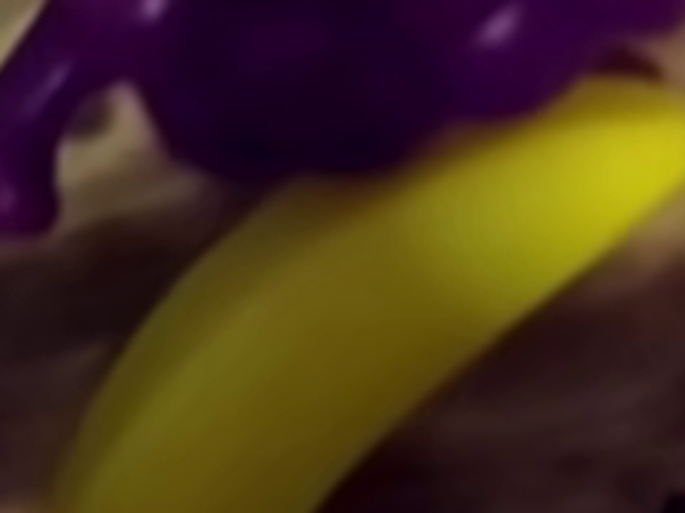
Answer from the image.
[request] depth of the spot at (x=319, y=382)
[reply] 11.9cm
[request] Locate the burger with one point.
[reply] no burger visible
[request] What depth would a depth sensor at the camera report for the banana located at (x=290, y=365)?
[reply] 11.8cm
